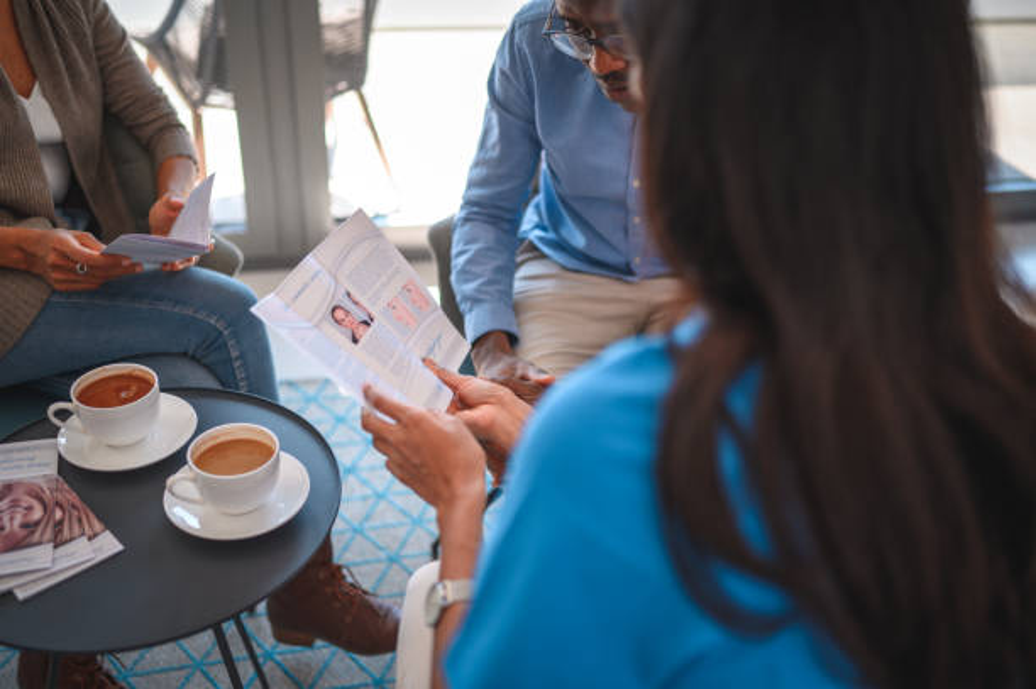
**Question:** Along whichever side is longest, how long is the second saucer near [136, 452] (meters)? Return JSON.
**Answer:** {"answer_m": 0.163}

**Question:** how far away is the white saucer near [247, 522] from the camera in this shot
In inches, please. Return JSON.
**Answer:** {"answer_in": 44.5}

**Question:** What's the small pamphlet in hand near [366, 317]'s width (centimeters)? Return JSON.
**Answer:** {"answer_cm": 14.8}

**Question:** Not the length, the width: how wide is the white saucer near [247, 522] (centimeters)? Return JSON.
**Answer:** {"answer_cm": 15.0}

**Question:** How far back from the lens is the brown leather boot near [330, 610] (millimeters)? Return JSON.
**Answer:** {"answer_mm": 1390}

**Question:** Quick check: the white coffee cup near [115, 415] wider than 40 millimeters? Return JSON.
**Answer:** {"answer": true}

